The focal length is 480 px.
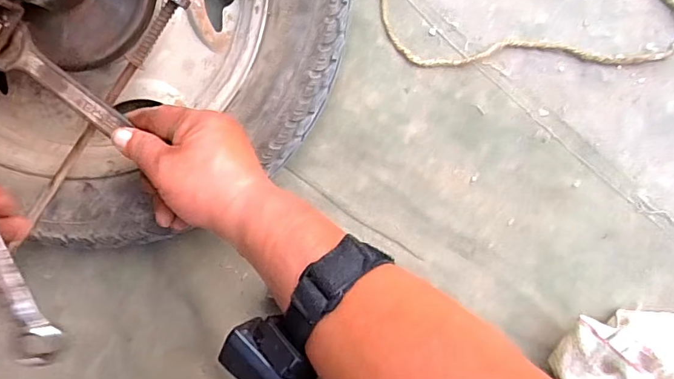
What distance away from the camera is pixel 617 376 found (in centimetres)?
39.3

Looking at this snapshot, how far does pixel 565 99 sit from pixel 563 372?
246 mm

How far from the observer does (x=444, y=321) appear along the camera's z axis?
0.754 ft

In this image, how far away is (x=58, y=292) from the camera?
0.465 metres

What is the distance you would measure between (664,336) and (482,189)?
8.05 inches

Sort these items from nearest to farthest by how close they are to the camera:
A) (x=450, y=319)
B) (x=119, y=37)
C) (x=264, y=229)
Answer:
(x=450, y=319)
(x=264, y=229)
(x=119, y=37)

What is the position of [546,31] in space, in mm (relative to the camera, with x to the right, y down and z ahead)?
(196, -149, 463)

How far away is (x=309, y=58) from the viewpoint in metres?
0.382

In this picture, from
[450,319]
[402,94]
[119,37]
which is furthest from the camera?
[402,94]

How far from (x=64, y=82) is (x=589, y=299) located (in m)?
0.492

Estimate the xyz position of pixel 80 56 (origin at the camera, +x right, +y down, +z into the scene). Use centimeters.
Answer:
(-20.3, -10.6, 37.0)

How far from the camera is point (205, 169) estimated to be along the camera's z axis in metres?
0.309

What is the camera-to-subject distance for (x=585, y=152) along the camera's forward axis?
1.539 feet

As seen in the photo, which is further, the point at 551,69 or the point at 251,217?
the point at 551,69

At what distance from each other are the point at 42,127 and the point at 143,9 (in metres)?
0.150

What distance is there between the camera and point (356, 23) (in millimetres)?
447

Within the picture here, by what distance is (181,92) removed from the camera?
0.427 m

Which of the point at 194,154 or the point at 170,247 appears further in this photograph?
the point at 170,247

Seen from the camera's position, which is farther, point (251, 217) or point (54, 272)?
point (54, 272)

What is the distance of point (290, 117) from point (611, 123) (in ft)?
1.019

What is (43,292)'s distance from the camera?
1.519 ft

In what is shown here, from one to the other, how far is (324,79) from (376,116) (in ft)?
0.271

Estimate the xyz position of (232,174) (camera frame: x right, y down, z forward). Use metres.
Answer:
(-0.068, -0.010, 0.309)
